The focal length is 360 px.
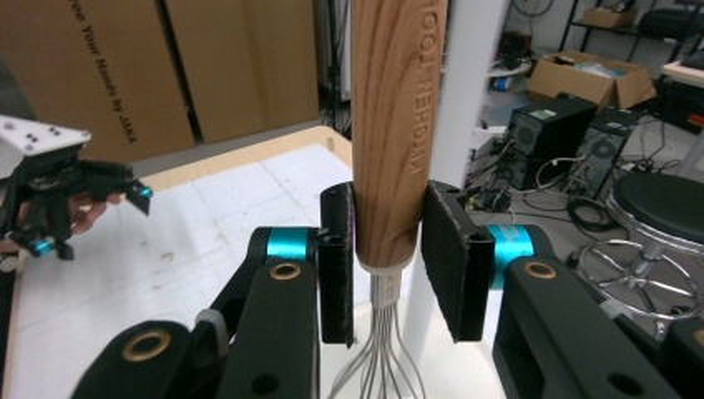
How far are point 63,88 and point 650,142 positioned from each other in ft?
9.999

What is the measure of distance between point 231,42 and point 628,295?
1997mm

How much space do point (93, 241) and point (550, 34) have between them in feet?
11.477

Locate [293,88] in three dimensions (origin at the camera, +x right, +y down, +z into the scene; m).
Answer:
(-0.347, -0.654, 2.145)

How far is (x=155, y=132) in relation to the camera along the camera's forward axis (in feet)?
6.130

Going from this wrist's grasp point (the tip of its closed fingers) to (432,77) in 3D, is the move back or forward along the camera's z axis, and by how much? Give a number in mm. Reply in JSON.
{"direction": "back", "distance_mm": 30}

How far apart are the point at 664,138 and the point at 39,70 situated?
328.4 centimetres

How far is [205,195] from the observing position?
61.8 cm

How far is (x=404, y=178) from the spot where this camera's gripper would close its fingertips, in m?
0.023

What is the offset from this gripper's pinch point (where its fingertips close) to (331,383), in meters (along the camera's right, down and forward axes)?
(-0.028, 0.168, 0.228)

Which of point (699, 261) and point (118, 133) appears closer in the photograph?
point (699, 261)

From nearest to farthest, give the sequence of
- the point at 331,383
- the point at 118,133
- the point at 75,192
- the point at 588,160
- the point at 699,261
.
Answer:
the point at 331,383
the point at 75,192
the point at 699,261
the point at 588,160
the point at 118,133

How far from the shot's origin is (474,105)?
164 millimetres

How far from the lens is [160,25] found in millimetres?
1647

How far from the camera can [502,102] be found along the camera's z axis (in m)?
2.527

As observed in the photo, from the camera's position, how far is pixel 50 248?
360 millimetres

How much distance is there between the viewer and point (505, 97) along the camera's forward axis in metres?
2.602

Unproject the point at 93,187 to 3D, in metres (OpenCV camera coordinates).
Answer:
(-0.306, -0.014, 0.426)

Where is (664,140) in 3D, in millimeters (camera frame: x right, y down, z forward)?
(1867, -348, 2133)

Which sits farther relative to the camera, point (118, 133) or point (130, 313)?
point (118, 133)

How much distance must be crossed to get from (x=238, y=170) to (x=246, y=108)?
1.499 meters

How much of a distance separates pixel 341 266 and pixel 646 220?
3.638 feet

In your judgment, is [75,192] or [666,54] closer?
[75,192]

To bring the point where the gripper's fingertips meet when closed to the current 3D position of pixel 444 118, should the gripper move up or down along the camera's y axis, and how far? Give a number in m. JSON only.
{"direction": "up", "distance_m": 0.044}

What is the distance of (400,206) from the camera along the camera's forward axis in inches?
3.87

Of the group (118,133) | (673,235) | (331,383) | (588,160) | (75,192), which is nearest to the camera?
(331,383)

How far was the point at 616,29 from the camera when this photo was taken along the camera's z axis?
2560 mm
